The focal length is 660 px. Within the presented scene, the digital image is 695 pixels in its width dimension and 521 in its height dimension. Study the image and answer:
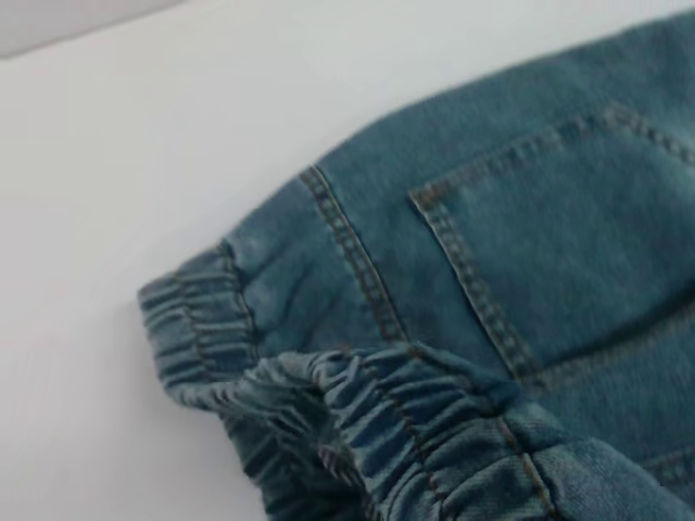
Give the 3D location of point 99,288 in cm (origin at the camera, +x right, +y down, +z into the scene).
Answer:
(-10.9, 1.1, 30.2)

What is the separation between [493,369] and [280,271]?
0.097 meters

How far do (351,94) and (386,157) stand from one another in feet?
0.194

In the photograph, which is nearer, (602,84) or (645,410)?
(645,410)

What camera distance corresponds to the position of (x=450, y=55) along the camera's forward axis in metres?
0.352

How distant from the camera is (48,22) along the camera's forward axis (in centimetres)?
36.3

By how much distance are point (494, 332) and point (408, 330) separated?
0.035 metres

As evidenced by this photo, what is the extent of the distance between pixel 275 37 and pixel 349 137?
8.4 centimetres

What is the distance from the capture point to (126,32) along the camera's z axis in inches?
14.83

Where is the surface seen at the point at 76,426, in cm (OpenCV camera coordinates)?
(-10.9, 6.7, 27.6)

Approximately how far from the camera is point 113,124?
34.4 cm

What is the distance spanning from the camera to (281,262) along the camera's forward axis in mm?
283

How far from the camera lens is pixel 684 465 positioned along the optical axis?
0.805 ft

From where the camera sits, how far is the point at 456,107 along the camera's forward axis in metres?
0.311

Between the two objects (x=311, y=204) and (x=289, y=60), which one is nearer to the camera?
(x=311, y=204)

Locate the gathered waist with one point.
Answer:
[358, 411]

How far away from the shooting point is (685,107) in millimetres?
306
